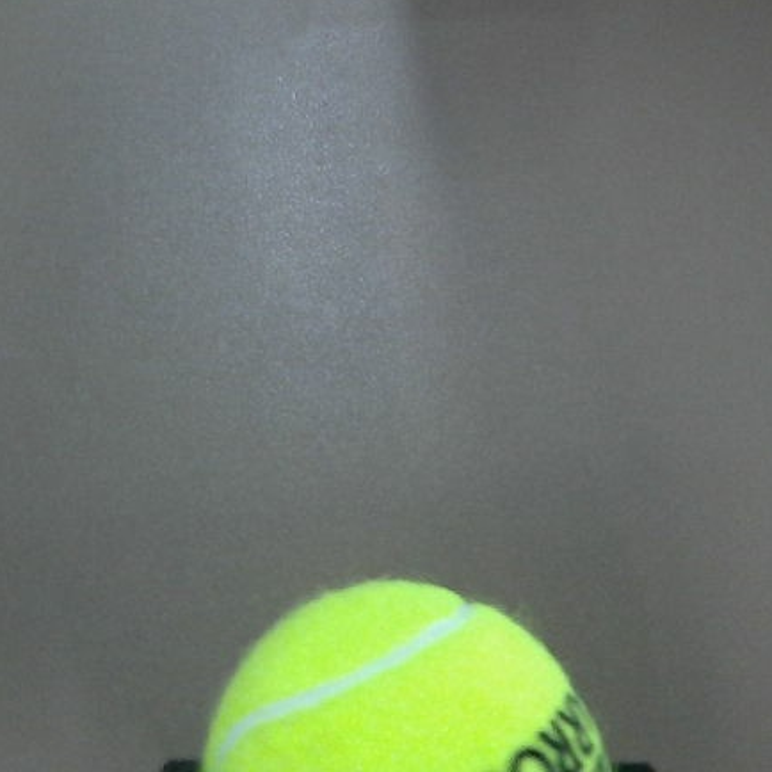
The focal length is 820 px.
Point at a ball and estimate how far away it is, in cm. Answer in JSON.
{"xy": [392, 675], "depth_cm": 13.0}
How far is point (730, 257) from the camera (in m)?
0.219
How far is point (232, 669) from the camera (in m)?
0.181
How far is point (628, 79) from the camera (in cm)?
23.6
